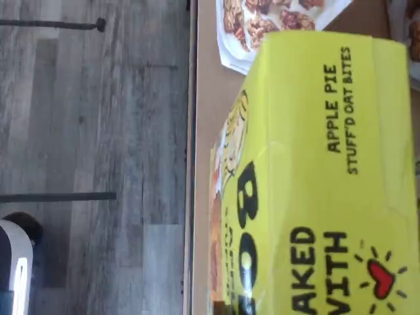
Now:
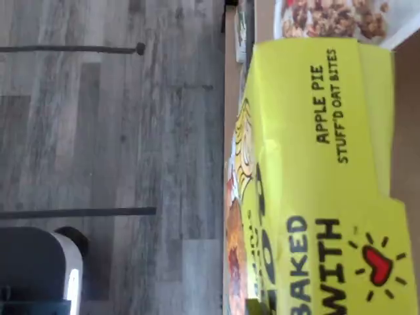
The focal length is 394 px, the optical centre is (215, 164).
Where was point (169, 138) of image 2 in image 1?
[131, 119]
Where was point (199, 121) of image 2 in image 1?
[163, 102]
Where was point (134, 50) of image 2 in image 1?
[94, 26]
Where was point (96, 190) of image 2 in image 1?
[52, 174]
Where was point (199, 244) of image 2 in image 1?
[161, 229]
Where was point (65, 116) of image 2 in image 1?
[19, 95]
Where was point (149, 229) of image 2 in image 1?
[108, 214]
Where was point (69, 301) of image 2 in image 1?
[14, 291]
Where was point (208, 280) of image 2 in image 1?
[170, 266]
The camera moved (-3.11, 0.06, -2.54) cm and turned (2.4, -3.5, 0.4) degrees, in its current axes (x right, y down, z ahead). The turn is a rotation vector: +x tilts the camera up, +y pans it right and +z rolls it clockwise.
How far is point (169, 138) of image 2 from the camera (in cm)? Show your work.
In image 1: (131, 119)
Lens distortion: small
Corrected for the turn = (131, 119) rotated by (-2.4, 3.5, -0.4) degrees = (156, 137)
Disparity in x = 156 - 169 = -13 px
Pixels from centre = 156 - 215 = -59 px
Depth = (focal length × move right - pixels from centre × move ahead) / disparity = (394 × (-3.11) - (-59) × (-2.54)) / (-13) = (-1225.34 - 149.86) / (-13) = -1375.2 / (-13) = 105.8 cm
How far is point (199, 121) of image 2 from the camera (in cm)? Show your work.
In image 1: (163, 102)
Lens distortion: small
Corrected for the turn = (163, 102) rotated by (-2.4, 3.5, -0.4) degrees = (187, 119)
Disparity in x = 187 - 199 = -12 px
Pixels from centre = 187 - 215 = -28 px
Depth = (focal length × move right - pixels from centre × move ahead) / disparity = (394 × (-3.11) - (-28) × (-2.54)) / (-12) = (-1225.34 - 71.12) / (-12) = -1296.46 / (-12) = 108.0 cm
